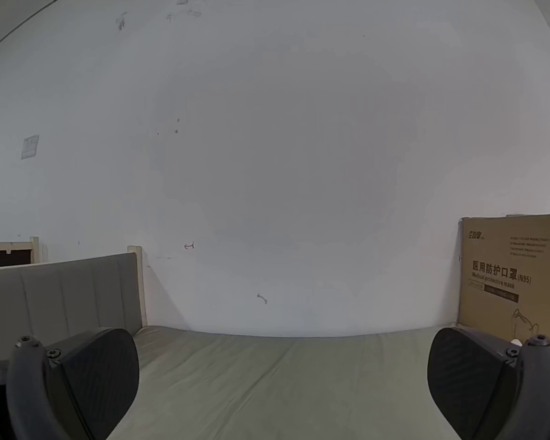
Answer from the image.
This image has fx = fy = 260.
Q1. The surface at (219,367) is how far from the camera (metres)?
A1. About 0.798 metres

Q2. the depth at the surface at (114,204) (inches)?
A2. About 47.5 inches

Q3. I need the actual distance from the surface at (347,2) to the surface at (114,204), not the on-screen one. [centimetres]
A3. About 168.9 centimetres

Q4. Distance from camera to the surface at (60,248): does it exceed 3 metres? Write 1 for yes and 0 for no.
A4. 0

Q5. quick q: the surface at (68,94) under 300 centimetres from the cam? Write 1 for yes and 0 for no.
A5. 1

